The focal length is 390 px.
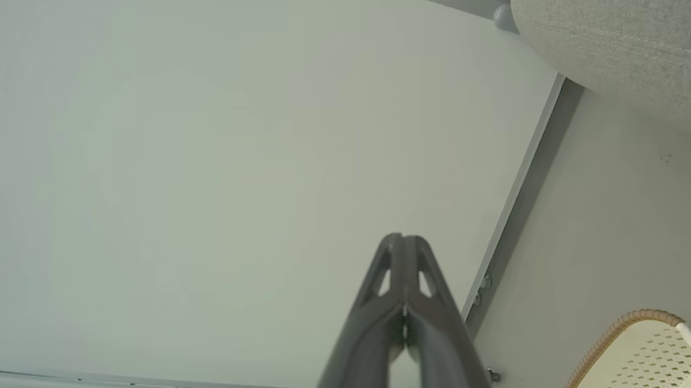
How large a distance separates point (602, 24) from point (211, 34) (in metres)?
0.607

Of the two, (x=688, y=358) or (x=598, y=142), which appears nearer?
(x=688, y=358)

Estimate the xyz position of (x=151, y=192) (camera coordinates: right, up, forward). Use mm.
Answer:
(-373, 1, 798)

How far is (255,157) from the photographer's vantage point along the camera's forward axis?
0.771 meters

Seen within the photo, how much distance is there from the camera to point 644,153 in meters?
0.555

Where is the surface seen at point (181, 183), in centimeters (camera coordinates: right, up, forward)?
(-31.3, 1.9, 79.0)

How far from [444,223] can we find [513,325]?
0.925ft

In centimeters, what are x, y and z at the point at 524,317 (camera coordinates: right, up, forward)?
(38.9, -27.1, 79.3)

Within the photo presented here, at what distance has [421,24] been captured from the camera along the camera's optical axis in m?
0.673

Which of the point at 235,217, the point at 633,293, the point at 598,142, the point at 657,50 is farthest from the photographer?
the point at 235,217

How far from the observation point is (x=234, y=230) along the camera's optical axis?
2.733 ft

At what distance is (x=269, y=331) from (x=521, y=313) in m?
0.589

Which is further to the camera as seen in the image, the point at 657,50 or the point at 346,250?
the point at 346,250

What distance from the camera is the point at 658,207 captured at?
512mm

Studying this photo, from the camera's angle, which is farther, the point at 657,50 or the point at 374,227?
the point at 374,227

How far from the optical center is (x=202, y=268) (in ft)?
2.852

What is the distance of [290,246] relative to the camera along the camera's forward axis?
2.790 ft

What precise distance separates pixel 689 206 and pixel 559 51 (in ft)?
1.077

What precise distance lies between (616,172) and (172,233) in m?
0.848

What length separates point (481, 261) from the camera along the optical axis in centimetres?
87.1

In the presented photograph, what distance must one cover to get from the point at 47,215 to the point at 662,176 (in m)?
1.092

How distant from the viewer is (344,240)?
33.25 inches

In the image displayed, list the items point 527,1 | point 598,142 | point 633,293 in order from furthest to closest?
1. point 598,142
2. point 633,293
3. point 527,1
